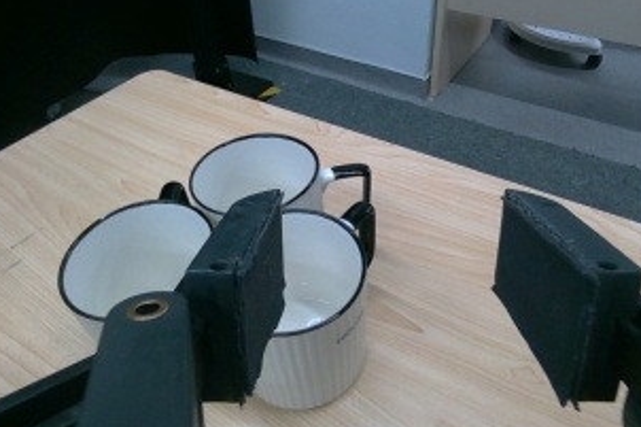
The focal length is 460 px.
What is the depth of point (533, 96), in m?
1.659
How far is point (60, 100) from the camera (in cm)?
138.8
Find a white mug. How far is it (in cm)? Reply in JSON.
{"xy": [315, 353], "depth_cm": 24.0}
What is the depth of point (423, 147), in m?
1.464
